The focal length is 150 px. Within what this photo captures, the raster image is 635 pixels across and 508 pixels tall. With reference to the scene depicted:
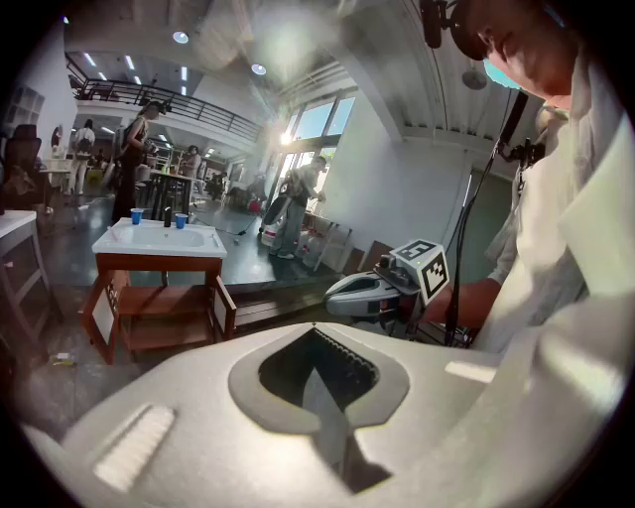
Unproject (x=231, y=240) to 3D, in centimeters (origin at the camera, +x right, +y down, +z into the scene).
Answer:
(-128.1, -17.5, 214.9)

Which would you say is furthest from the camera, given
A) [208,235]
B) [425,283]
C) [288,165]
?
[288,165]

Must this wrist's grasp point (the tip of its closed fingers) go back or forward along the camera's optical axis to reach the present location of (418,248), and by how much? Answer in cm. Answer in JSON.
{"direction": "forward", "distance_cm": 11.5}

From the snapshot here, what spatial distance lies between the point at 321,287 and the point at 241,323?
117.2 centimetres

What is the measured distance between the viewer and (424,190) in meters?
1.779

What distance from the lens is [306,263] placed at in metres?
2.316

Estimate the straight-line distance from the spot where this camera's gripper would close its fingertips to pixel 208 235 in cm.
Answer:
92.5

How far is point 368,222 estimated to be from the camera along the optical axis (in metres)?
2.328

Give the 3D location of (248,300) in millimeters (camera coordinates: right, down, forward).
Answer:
(-602, 443, 1272)

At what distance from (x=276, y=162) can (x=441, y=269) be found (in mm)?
5856

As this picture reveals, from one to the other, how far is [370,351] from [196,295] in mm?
1032

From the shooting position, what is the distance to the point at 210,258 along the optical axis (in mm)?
628

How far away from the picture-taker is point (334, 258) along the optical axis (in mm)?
2415

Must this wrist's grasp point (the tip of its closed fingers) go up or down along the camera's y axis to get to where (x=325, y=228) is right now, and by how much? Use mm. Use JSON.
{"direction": "up", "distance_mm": 431}

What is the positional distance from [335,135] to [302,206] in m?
2.580

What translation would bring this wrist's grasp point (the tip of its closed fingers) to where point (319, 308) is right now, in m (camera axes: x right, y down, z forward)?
(0.056, 0.599, 1.560)

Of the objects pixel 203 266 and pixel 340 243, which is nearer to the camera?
pixel 203 266

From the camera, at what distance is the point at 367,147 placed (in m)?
2.325

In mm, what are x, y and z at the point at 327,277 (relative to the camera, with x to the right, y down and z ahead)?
(201, 381, 2207)

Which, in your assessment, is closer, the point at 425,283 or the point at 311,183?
the point at 425,283

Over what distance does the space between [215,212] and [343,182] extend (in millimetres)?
3128

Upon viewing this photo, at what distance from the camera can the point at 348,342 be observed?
0.078 meters

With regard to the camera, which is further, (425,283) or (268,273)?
(268,273)

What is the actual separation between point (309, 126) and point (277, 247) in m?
4.114

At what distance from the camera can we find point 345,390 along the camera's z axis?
0.235 feet

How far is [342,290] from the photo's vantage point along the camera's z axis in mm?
239

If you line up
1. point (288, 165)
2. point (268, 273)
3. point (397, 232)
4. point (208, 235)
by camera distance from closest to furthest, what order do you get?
1. point (208, 235)
2. point (268, 273)
3. point (397, 232)
4. point (288, 165)
